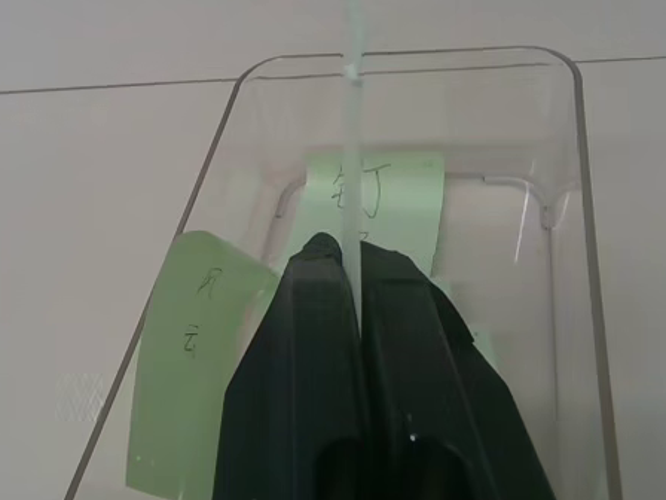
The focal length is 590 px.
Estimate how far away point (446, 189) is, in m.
0.215
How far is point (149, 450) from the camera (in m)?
0.133
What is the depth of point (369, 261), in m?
0.079
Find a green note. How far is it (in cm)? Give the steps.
Pixel: (208, 287)
Edges: (152, 492), (227, 245)
Size in pixels = √((227 - 152)² + (492 - 245)²) = 258 px
Actual size ≈ 6.5 cm
Distance from the camera = focal length · actual size / size in pixels = 590 · 6.5 / 258 = 14.9 cm
